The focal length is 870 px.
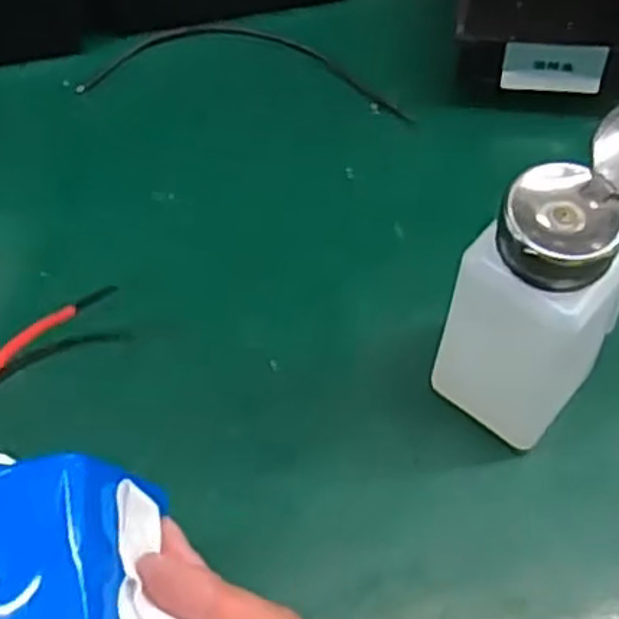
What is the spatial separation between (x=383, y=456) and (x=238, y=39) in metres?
0.254

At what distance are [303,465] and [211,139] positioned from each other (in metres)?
0.183

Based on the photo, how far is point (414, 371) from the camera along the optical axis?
0.387 metres

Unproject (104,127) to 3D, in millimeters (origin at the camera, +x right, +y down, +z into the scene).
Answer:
(-108, -96, 464)

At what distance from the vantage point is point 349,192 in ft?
1.449

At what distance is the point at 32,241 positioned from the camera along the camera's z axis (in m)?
0.434

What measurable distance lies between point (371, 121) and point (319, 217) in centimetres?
6.4

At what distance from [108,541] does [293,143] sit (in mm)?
258

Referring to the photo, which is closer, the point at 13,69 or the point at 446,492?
the point at 446,492

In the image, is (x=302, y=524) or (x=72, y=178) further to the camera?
(x=72, y=178)

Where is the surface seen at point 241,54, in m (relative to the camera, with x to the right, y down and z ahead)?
(-0.038, -0.142, 0.486)

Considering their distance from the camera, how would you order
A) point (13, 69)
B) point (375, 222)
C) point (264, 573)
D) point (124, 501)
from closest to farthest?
point (124, 501)
point (264, 573)
point (375, 222)
point (13, 69)

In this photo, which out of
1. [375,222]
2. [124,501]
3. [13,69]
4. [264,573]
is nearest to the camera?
[124,501]

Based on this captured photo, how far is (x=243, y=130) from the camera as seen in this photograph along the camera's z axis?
46.2cm

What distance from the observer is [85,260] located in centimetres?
42.5

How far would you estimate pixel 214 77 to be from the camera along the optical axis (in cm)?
47.9

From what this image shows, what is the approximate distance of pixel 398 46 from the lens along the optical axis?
479 millimetres

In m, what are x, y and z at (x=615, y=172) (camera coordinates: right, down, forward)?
(0.100, -0.045, 0.281)

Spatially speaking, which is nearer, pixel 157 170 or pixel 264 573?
pixel 264 573

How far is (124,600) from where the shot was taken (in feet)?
0.827

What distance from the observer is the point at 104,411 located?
0.388 m

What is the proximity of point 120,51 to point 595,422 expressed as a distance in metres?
0.320
